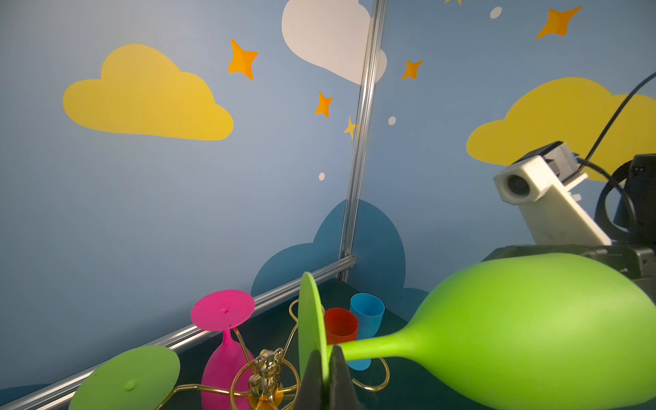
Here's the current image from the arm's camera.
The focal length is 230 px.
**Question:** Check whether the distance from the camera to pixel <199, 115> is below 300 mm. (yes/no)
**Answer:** No

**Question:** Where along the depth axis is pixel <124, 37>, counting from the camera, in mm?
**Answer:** I'd say 352 mm.

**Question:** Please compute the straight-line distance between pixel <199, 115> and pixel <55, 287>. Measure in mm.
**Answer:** ~366 mm

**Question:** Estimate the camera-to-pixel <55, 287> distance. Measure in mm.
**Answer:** 383 mm.

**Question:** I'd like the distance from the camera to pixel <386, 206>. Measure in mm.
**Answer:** Somewhere near 799 mm.

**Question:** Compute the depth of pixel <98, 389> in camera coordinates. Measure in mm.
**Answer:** Roughly 191 mm from the viewpoint.

